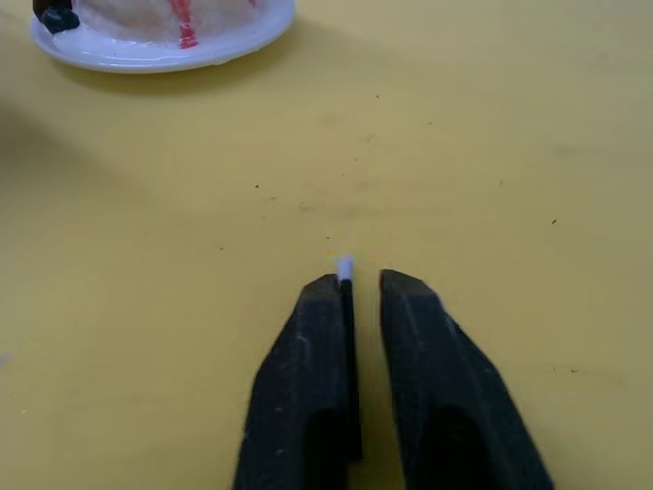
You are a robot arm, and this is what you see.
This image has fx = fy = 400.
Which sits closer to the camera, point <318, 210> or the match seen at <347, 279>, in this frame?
the match seen at <347, 279>
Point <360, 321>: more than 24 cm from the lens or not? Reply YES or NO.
NO
